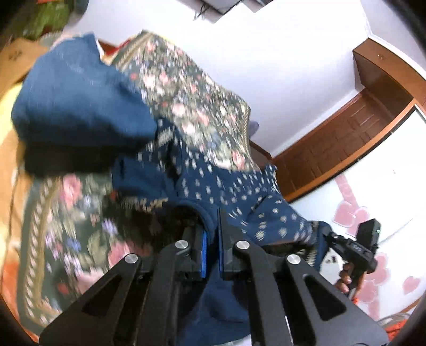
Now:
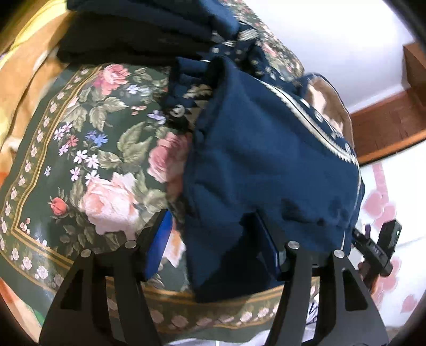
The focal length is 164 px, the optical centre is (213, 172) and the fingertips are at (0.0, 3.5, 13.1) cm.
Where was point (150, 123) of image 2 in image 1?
[104, 230]
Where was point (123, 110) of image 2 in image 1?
[85, 221]
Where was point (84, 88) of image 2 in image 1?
[54, 203]
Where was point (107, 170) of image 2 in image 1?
[86, 266]
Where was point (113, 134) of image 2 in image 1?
[83, 241]
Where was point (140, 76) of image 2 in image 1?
[89, 185]
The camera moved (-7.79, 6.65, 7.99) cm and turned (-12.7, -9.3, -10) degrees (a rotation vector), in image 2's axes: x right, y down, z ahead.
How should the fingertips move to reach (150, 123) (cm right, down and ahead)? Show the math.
In image 1: (104, 230)
Lens distortion: too large to triangulate
Estimated depth ≈ 15.1 cm
Right of the camera ≈ -6.3 cm
Down from the camera ≈ -4.9 cm
From the fingertips = (right, down, depth) − fingertips = (-6.3, -4.9, 15.1) − (0.0, 3.5, 13.1) = (-6.3, -8.4, 2.0) cm
Between the fingers? no
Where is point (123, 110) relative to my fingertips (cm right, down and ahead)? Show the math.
In image 1: (85, 221)
Lens distortion: too large to triangulate
Estimated depth ≈ 15.6 cm
Right of the camera ≈ -10.2 cm
Down from the camera ≈ -7.0 cm
From the fingertips = (right, down, depth) − fingertips = (-10.2, -7.0, 15.6) − (0.0, 3.5, 13.1) = (-10.2, -10.5, 2.5) cm
Between the fingers? no
